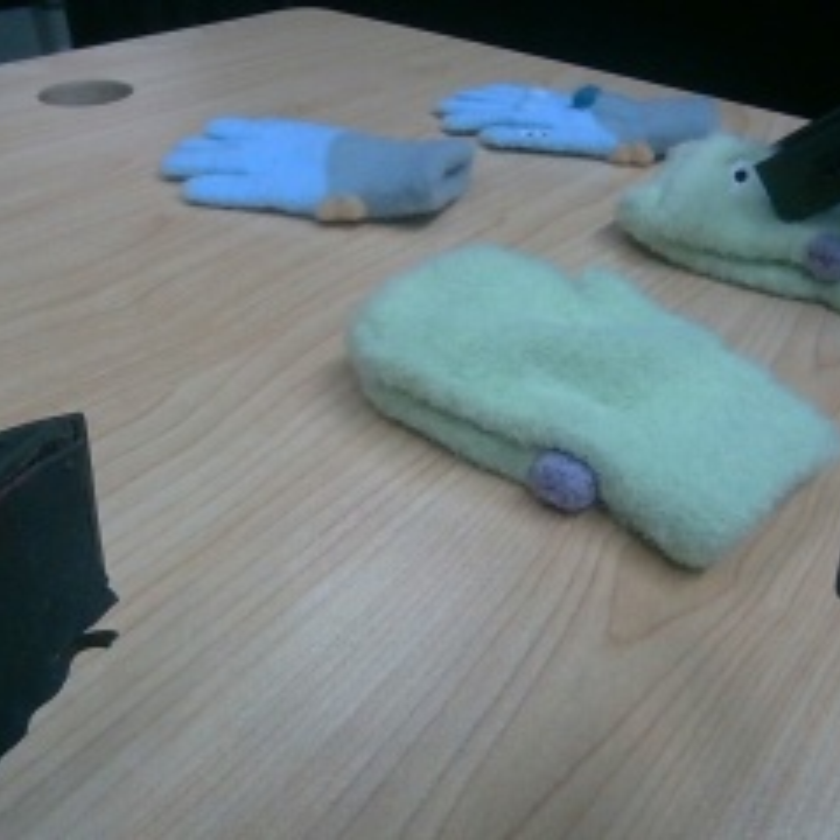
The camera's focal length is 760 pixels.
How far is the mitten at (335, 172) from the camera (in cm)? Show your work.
Actual size ≈ 12.5 cm
Opposite edges: (174, 154), (462, 187)
Size in pixels = sqrt((462 - 174)^2 + (187 - 154)^2) = 290 px
Distance = focal length * actual size / size in pixels = 760 * 12.5 / 290 = 32.8 cm
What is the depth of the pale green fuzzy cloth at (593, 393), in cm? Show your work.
Actual size ≈ 10.9 cm
Opposite edges: (381, 287), (788, 490)
Size in pixels = sqrt((788 - 381)^2 + (490 - 287)^2) = 455 px
Distance = focal length * actual size / size in pixels = 760 * 10.9 / 455 = 18.2 cm
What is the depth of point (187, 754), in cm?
12.9
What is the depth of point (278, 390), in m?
0.210
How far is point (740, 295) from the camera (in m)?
0.261
